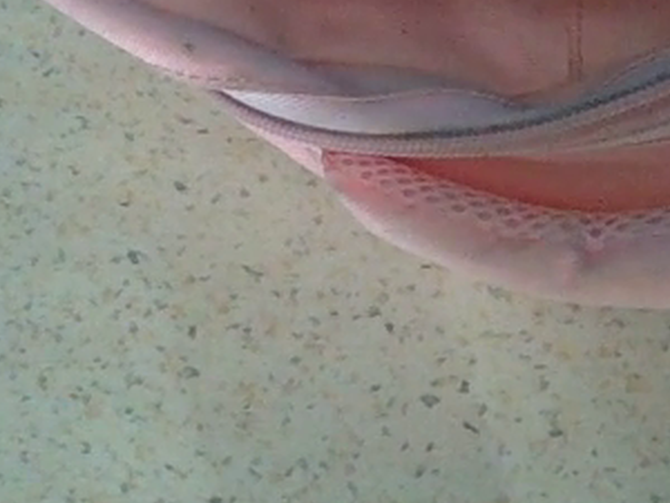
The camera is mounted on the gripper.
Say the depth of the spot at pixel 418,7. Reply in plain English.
That's 16.4 centimeters.
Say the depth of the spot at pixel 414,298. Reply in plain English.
That's 23.3 centimeters.
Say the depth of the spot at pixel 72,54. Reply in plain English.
That's 26.9 centimeters.
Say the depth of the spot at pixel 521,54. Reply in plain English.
That's 15.9 centimeters.
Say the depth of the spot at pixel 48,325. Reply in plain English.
That's 27.6 centimeters.
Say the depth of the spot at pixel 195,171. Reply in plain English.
That's 25.5 centimeters.
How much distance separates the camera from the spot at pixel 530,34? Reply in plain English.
That's 15.9 centimeters.
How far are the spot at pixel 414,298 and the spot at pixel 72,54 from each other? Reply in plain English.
The distance is about 13.3 centimeters.
